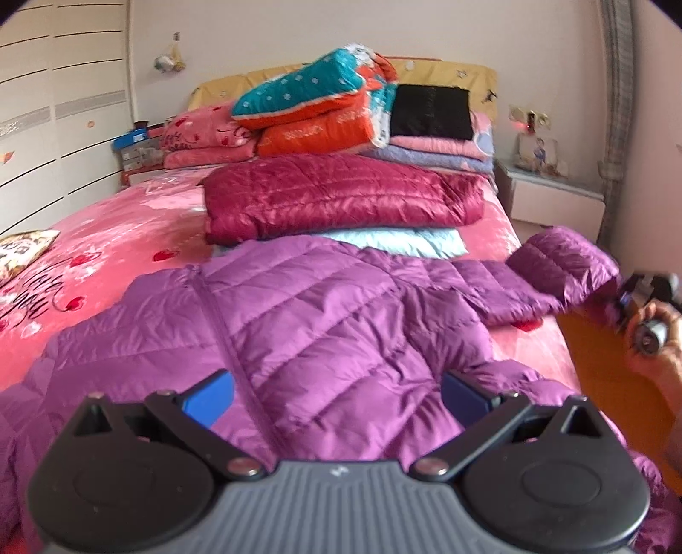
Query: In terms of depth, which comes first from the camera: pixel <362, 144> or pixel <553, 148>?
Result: pixel <362, 144>
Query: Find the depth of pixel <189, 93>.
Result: 1.72 meters
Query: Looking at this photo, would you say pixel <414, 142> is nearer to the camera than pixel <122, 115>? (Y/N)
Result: Y
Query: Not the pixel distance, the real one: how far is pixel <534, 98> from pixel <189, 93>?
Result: 2.19 meters
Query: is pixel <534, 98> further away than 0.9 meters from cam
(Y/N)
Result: Y
